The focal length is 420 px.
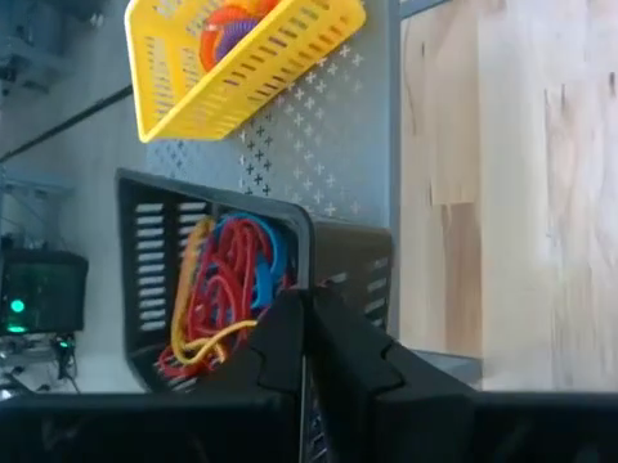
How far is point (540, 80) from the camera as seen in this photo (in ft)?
1.042

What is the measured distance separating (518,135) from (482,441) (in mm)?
329

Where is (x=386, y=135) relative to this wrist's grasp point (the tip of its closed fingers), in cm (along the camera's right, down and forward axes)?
(3.9, -6.8, 10.3)

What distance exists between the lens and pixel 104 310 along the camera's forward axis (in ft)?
7.671

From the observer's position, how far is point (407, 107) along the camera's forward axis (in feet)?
1.244

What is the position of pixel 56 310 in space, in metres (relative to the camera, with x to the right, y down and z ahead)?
(-1.548, 0.485, 2.399)

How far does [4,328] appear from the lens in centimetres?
221.3

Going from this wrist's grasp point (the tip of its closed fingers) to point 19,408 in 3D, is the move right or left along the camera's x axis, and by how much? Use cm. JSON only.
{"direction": "left", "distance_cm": 2.4}

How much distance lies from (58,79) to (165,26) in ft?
12.018

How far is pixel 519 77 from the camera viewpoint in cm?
32.6

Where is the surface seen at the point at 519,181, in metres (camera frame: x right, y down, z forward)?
(0.153, -0.036, 0.318)

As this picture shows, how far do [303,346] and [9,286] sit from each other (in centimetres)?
277.9

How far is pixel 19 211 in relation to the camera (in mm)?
2719

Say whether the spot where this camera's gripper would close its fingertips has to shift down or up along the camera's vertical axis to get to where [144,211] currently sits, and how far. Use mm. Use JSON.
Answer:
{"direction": "up", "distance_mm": 31}

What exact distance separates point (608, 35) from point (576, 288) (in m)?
0.170

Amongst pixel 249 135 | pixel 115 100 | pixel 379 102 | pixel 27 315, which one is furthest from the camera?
pixel 115 100

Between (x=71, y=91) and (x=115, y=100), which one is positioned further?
(x=71, y=91)

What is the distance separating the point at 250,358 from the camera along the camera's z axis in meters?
0.067

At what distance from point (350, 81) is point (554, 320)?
0.211 meters

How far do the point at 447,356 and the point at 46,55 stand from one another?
12.857 feet

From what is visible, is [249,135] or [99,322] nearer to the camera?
[249,135]

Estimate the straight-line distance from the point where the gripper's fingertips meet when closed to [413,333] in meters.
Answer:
0.264

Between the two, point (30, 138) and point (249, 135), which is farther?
point (30, 138)

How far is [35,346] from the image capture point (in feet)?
8.344

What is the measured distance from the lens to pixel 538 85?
31.8 centimetres

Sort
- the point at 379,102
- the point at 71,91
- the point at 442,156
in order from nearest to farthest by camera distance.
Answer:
the point at 379,102, the point at 442,156, the point at 71,91

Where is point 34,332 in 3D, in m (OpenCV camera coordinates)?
(-1.640, 0.604, 2.323)
